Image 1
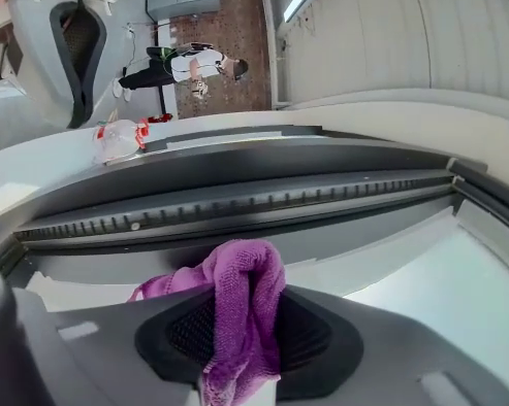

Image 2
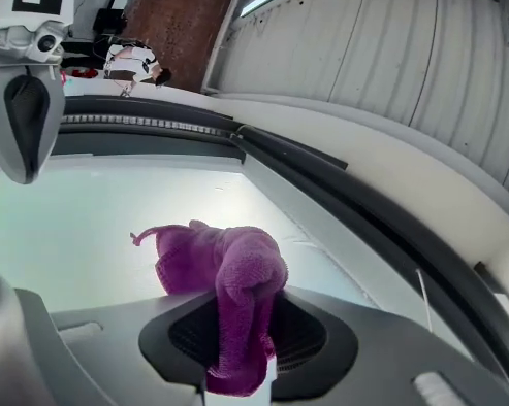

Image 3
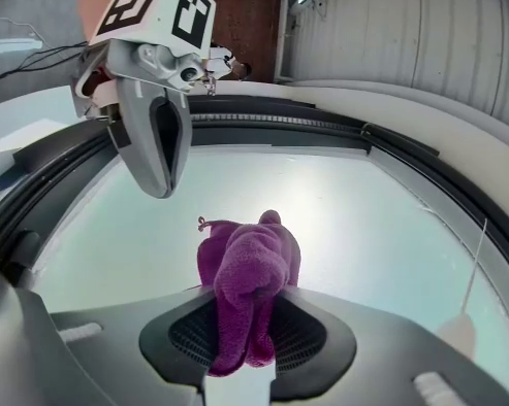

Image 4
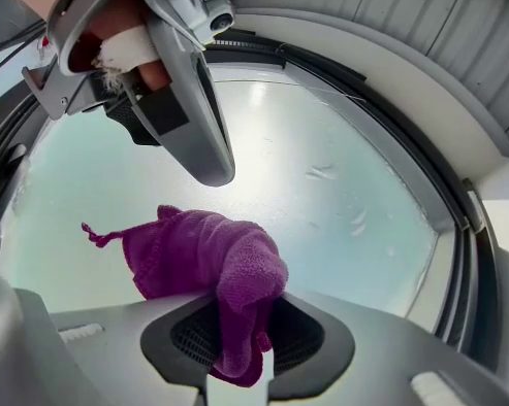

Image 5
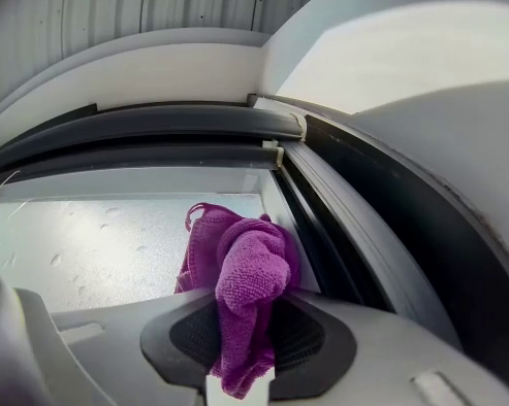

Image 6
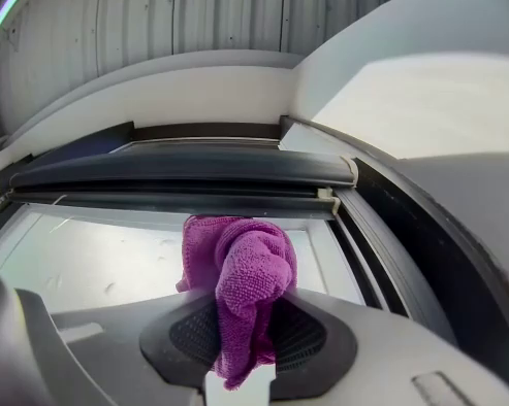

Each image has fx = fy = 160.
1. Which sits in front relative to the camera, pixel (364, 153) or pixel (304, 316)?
That would be pixel (304, 316).
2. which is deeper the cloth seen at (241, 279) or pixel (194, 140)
It's pixel (194, 140).
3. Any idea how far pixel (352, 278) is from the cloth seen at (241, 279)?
Around 0.114 metres.
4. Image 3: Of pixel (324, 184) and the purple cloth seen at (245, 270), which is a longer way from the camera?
Pixel (324, 184).
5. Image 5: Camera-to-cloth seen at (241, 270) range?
It's roughly 0.076 metres from the lens.
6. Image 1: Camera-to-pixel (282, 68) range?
Around 2.575 metres.
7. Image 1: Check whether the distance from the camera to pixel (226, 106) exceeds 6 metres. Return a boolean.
false
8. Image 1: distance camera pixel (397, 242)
Depth: 0.156 metres.
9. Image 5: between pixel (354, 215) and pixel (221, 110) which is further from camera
I'd go with pixel (221, 110).
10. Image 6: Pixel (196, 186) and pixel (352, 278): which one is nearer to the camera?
Pixel (352, 278).
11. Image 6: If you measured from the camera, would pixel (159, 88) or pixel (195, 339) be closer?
The nearer one is pixel (195, 339).
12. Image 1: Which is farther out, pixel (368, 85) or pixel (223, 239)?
That's pixel (368, 85).
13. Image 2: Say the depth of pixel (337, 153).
It's about 0.900 metres away.
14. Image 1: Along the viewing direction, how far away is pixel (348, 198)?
Roughly 0.127 metres from the viewpoint.
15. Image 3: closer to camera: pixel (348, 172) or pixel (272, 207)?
That would be pixel (272, 207).
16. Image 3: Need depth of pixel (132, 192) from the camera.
Roughly 0.223 metres.
